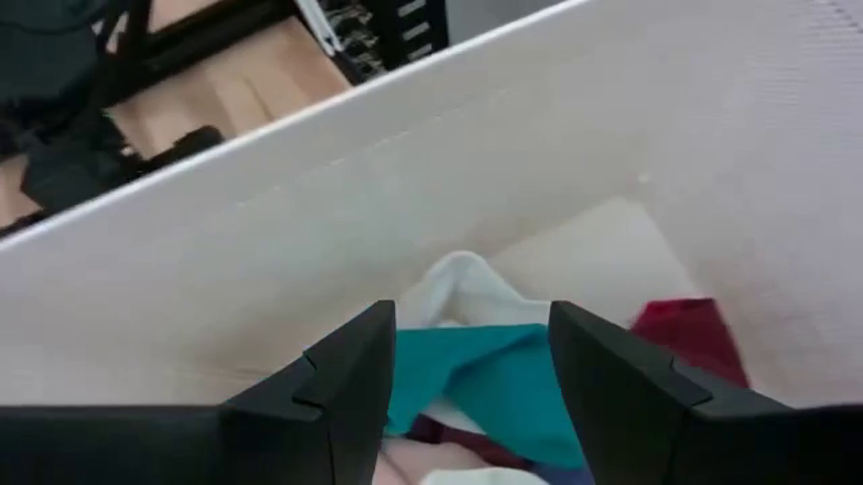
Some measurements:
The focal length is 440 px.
TCP centering move for the red garment at (681, 324): Right 147 mm, then down 86 mm.
the red garment at (681, 324) distance along gripper axis: 149 mm.
